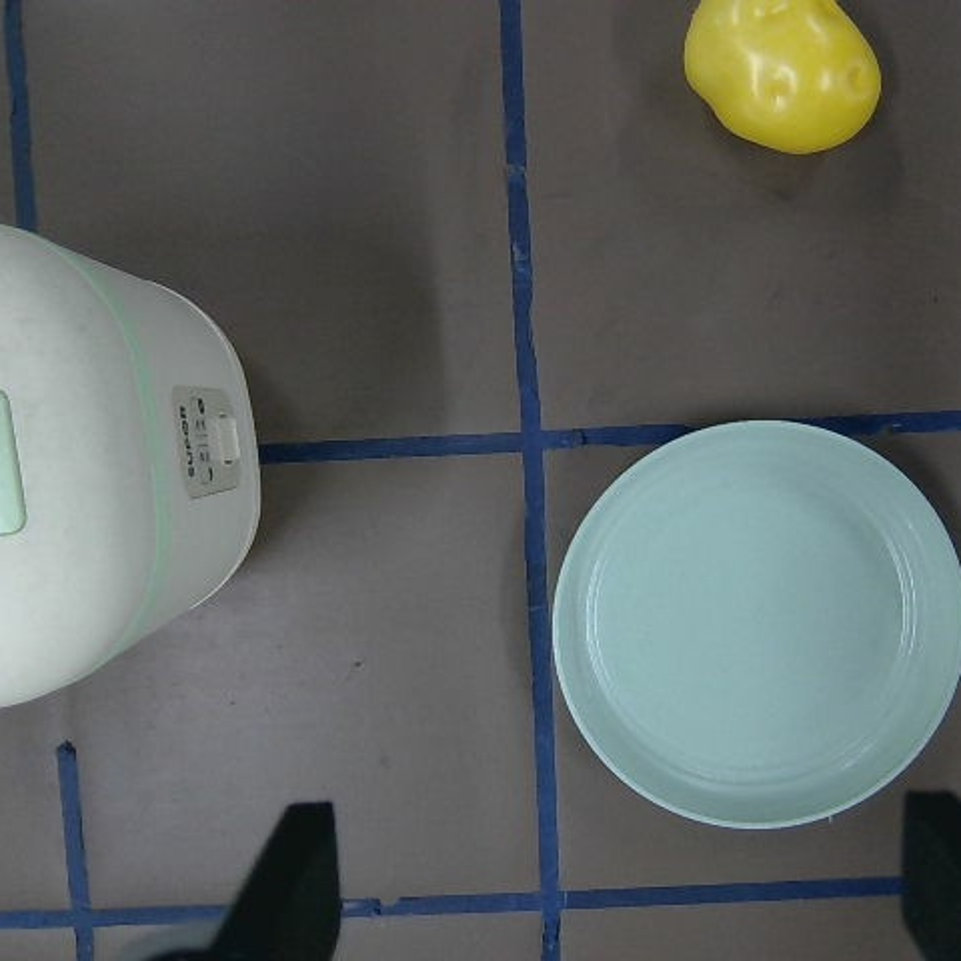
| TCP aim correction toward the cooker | 169 mm left and 40 mm up |
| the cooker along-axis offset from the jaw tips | 133 mm |
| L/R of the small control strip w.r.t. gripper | Left |
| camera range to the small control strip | 364 mm |
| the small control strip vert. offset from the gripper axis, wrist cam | 53 mm up |
